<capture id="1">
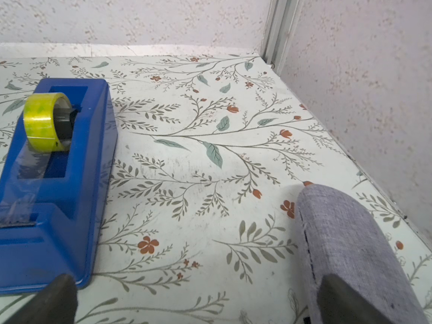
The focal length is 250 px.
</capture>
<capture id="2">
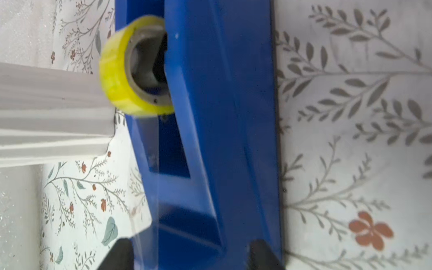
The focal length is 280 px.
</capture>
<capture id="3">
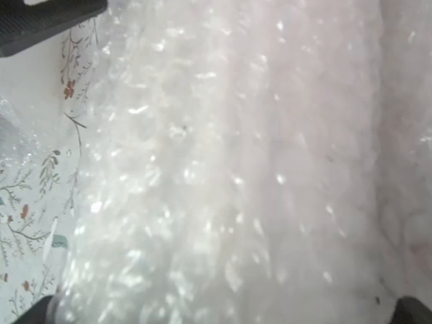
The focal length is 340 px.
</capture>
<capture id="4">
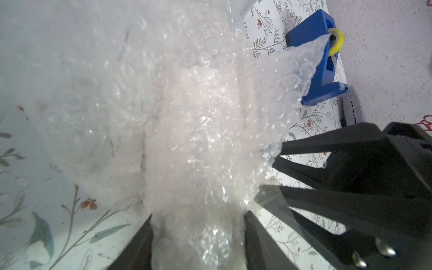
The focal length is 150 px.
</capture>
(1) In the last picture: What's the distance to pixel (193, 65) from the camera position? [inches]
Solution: 3.3 in
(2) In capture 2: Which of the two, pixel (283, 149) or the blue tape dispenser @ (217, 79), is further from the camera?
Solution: Pixel (283, 149)
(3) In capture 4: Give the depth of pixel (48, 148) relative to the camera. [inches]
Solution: 4.4 in
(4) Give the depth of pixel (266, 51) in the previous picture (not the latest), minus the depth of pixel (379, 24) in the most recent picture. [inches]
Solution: -14.5 in
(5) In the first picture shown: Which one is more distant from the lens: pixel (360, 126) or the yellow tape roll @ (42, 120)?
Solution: Pixel (360, 126)
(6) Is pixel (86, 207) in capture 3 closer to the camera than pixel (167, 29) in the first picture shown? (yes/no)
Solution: Yes
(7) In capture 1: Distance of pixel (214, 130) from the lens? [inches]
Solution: 11.7 in
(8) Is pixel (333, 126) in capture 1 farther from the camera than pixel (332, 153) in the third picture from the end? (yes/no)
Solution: Yes
